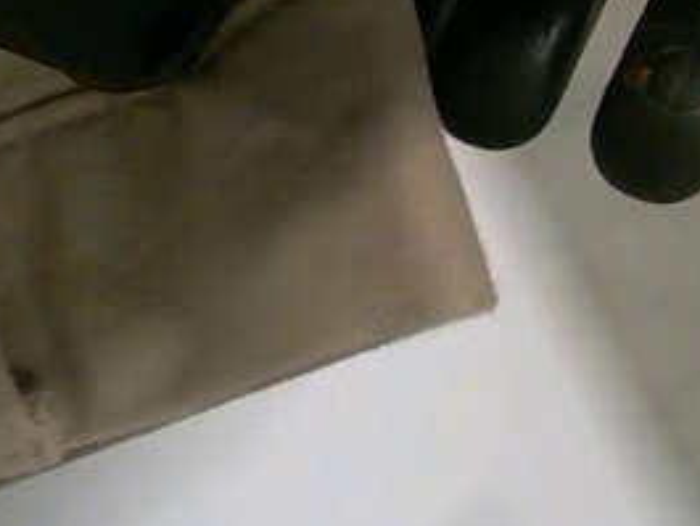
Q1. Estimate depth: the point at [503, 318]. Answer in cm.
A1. 56.7

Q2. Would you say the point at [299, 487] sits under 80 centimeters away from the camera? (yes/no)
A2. Yes.

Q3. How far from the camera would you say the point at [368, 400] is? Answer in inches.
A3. 17.3

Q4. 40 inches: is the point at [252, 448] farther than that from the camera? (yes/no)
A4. No.

